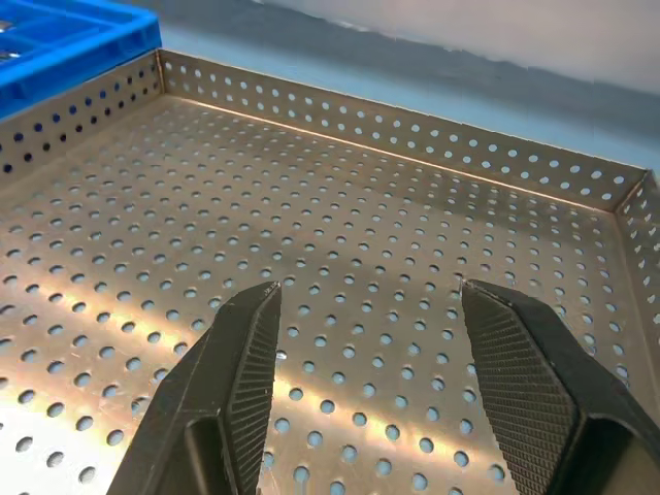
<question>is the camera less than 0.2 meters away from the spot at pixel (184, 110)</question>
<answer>no</answer>
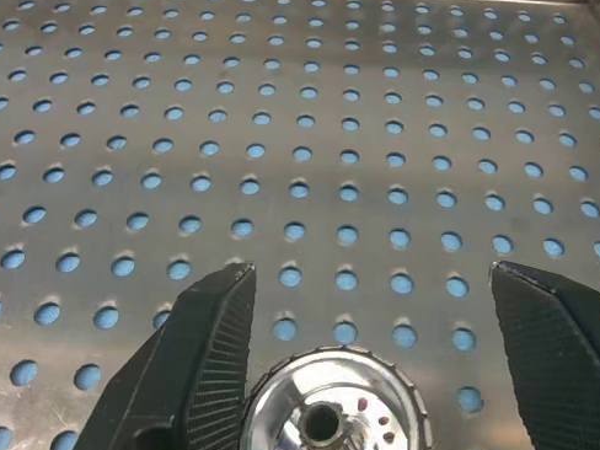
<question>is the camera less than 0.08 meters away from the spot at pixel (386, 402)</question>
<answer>no</answer>
